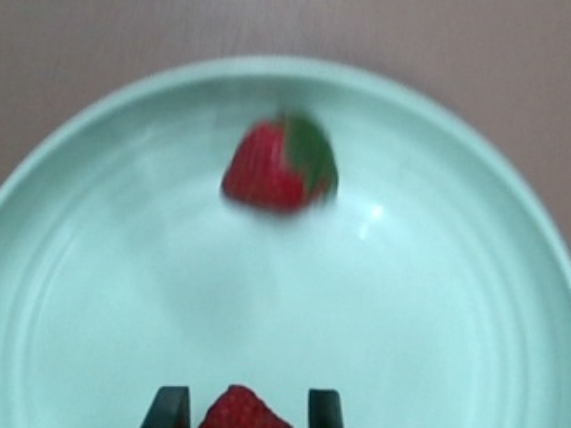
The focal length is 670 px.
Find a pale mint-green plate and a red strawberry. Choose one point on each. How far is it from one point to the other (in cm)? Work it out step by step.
Pale mint-green plate: at (108, 283), depth ≈ 21.8 cm
Red strawberry: at (281, 170), depth ≈ 19.9 cm
Gap across the image ≈ 6.7 cm
Depth gap = 21.8 - 19.9 = 1.9 cm
Distance = √(gap across the image² + depth gap²) = √(6.7² + 1.9²) = 7.0 cm
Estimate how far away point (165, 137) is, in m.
0.212
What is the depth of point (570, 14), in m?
0.231
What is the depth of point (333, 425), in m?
0.142
